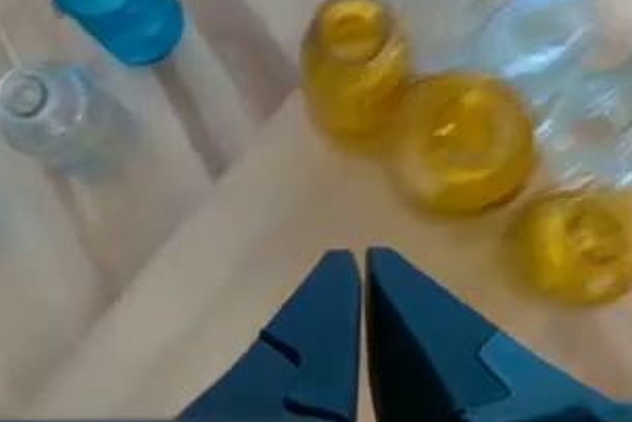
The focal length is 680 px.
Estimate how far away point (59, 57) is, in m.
0.494
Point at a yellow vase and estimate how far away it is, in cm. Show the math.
Position in the image: (459, 153)
Opposite edges: (462, 74), (462, 214)
Size in the image = 214 - 74 = 140 px
Physical size: about 6.4 cm
Distance = focal length * physical size / size in the image = 680 * 6.4 / 140 = 31.1 cm
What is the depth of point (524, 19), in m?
0.329
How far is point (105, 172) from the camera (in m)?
0.471
